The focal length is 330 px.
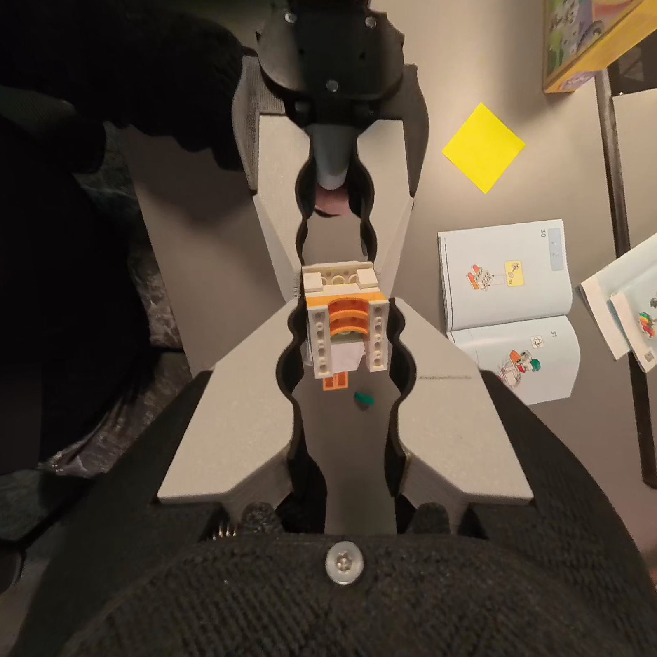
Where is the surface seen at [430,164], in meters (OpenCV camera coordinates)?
(0.127, -0.201, 0.406)

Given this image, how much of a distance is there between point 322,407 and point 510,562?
1.264 ft

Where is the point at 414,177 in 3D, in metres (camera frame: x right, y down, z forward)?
(0.043, -0.075, 0.164)

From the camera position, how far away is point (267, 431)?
0.077 metres

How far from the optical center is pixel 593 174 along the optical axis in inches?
16.50

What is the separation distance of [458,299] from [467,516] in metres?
0.389

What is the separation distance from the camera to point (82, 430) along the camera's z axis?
0.462 meters

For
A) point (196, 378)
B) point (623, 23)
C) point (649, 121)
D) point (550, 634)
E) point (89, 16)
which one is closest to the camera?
point (550, 634)

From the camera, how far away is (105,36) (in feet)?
0.938

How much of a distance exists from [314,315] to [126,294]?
41.0 cm

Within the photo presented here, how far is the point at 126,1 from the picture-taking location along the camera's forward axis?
0.928 feet

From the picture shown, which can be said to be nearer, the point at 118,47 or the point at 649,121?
the point at 118,47

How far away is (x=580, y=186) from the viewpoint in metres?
0.420

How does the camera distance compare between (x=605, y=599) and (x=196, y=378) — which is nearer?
(x=605, y=599)

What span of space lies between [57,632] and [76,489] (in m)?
1.355

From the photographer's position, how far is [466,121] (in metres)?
0.403

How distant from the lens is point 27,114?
0.385m

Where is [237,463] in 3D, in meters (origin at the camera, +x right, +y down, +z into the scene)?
(-0.019, 0.028, 0.070)

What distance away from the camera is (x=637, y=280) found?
0.430 m

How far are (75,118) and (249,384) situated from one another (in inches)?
18.65

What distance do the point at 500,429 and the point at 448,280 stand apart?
369 millimetres

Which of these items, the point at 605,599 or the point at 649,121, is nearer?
the point at 605,599

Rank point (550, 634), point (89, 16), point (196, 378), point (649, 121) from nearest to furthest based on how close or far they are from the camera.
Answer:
point (550, 634) → point (196, 378) → point (89, 16) → point (649, 121)
